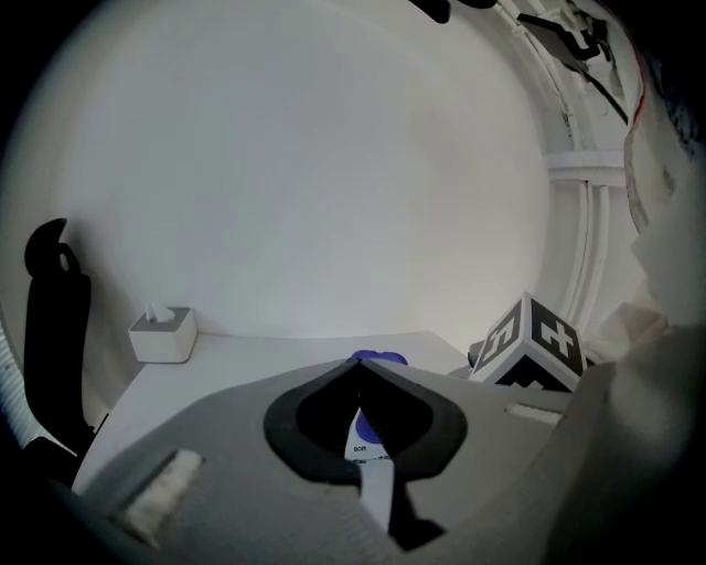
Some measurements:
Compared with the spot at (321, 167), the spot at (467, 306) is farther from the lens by 29 cm.
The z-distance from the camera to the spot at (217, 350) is 28 cm.
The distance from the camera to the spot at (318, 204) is 34 cm.
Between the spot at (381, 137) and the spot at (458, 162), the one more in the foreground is the spot at (381, 137).
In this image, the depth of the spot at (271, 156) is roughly 28 cm.
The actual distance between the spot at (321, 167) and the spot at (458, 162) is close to 45 cm.
